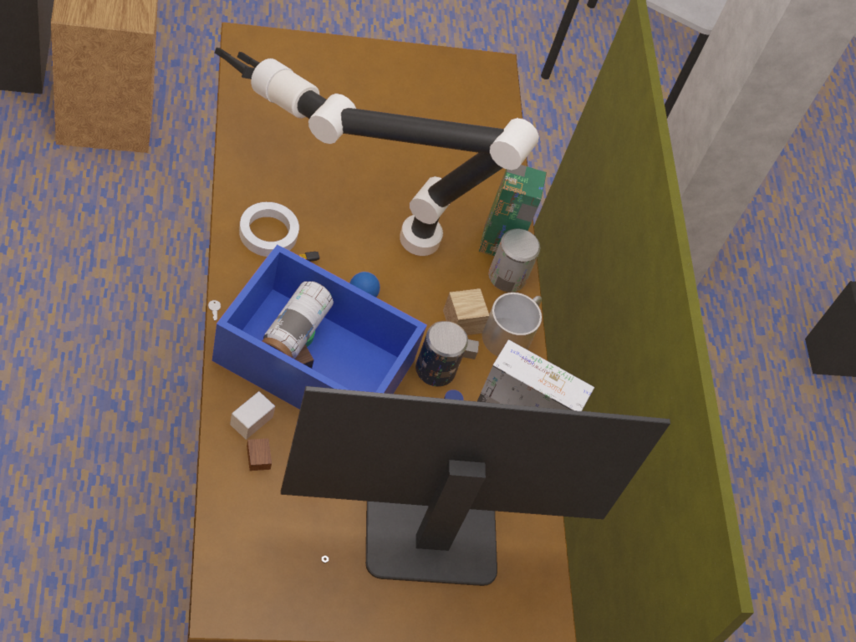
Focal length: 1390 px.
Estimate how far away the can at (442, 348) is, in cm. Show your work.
Physical span ~ 12.2 cm
Edge pixels: (428, 383), (453, 322)
Span in the image = sqrt((453 - 428)**2 + (383 - 322)**2) = 66 px
Distance from the camera = focal length * physical span / span in the image = 1390 * 12.2 / 66 = 256.9 cm
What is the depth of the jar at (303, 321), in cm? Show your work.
Physical span ~ 6.3 cm
Edge pixels: (284, 308), (314, 329)
Span in the image = sqrt((314 - 284)**2 + (329 - 308)**2) = 37 px
Distance from the camera = focal length * physical span / span in the image = 1390 * 6.3 / 37 = 236.7 cm
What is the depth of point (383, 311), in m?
2.418
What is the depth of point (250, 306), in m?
2.434
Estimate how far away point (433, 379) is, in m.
2.464
